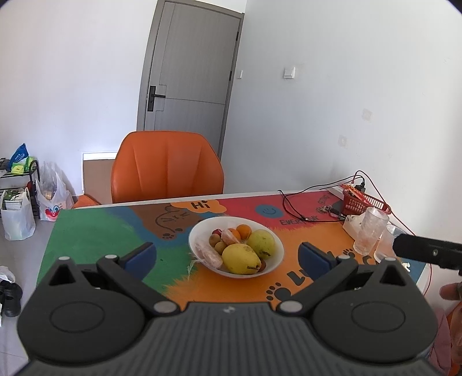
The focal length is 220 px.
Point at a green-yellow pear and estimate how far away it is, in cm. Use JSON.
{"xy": [260, 241], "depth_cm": 41.7}
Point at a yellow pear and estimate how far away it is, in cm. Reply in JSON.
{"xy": [240, 258], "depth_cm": 36.2}
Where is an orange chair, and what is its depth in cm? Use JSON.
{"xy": [167, 170], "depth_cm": 88.7}
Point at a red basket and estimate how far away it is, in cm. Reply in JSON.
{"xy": [366, 200], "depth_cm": 69.7}
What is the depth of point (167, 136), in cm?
88.6
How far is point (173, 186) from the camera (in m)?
0.904
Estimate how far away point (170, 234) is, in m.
0.489
